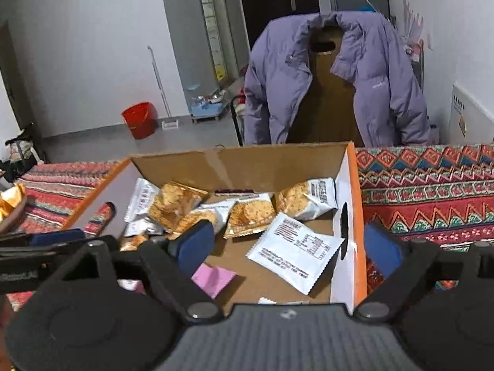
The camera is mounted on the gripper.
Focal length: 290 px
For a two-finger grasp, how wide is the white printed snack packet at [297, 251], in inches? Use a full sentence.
Edge to edge, the white printed snack packet at [297, 251] spans 2.2 inches.
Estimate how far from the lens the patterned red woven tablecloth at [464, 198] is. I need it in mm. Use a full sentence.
Seen from the camera, the patterned red woven tablecloth at [464, 198] lies at a depth of 315 millimetres.
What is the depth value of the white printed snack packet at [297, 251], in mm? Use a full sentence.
Along the camera's viewing axis, the white printed snack packet at [297, 251] is 268 millimetres out.
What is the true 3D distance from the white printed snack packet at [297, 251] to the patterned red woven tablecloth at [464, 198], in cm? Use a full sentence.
Going straight from the white printed snack packet at [297, 251] to the patterned red woven tablecloth at [464, 198] covers 21.9 centimetres.
